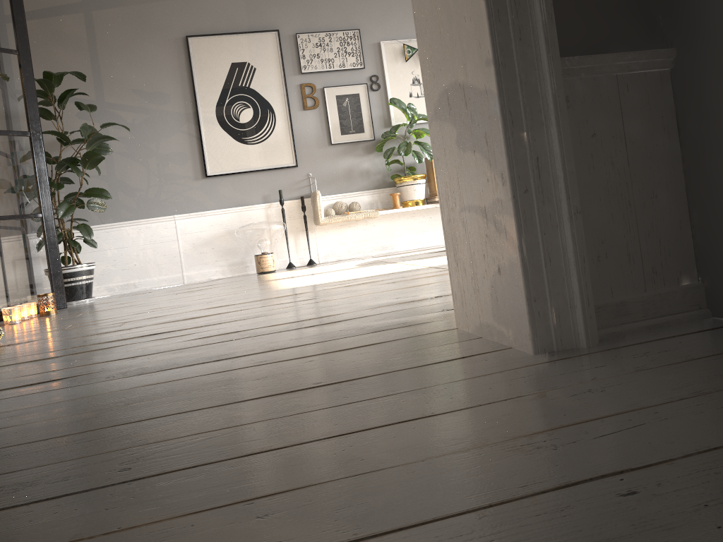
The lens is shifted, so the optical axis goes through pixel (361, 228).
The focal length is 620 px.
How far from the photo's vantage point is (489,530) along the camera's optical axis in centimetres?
61

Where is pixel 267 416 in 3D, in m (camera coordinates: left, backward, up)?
(0.16, -1.09, -0.33)

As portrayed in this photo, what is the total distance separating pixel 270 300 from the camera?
3.01 m

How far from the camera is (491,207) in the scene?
1.35 m

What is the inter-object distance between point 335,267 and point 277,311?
2.25 m

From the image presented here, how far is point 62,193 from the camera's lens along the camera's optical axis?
17.0 feet

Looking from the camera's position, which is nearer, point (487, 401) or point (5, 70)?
point (487, 401)

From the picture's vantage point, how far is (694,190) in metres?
1.37

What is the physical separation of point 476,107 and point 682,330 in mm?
630

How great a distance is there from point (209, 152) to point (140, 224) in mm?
846

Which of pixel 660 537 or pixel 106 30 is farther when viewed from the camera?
pixel 106 30

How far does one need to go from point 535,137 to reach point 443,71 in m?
0.35

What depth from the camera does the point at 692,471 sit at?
2.19 ft

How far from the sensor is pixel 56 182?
4.89 metres

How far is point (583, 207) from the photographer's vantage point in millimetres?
1330

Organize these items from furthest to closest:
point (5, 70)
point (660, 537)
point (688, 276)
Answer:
point (5, 70)
point (688, 276)
point (660, 537)

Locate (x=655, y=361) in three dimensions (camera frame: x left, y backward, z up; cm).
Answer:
(-52, -110, -23)

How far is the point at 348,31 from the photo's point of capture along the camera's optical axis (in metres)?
5.72

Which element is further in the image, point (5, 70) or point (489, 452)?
point (5, 70)

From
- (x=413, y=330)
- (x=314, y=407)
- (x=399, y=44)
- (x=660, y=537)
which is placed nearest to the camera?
(x=660, y=537)

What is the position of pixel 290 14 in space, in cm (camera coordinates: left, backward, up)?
(64, -563, 193)

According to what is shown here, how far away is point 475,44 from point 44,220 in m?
3.77

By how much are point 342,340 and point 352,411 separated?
66cm
